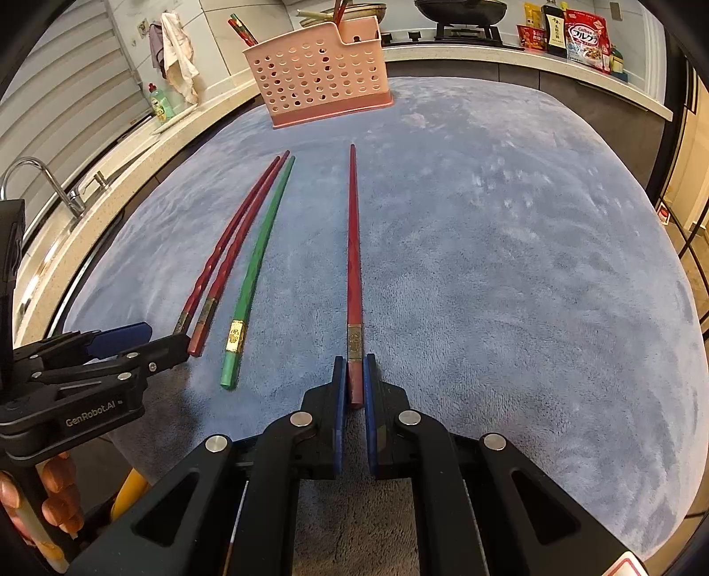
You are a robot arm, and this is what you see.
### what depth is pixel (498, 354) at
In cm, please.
~11.3 centimetres

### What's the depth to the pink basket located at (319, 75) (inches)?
~10.9 inches

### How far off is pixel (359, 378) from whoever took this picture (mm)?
~120 millimetres

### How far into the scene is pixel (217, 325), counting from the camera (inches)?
~6.2 inches

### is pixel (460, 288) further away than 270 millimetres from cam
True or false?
False

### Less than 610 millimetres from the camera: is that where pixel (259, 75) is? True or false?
True

